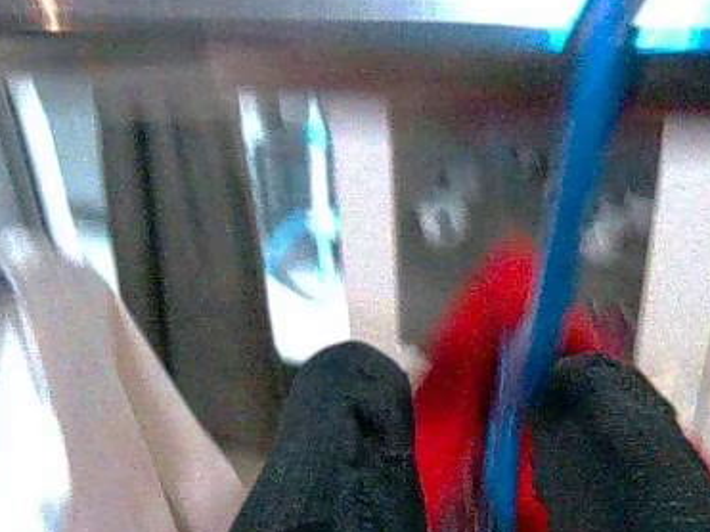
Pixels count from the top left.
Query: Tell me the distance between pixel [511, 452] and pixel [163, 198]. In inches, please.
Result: 42.3
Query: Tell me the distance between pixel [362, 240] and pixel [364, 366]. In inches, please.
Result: 27.0
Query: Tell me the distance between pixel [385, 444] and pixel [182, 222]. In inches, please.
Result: 43.3
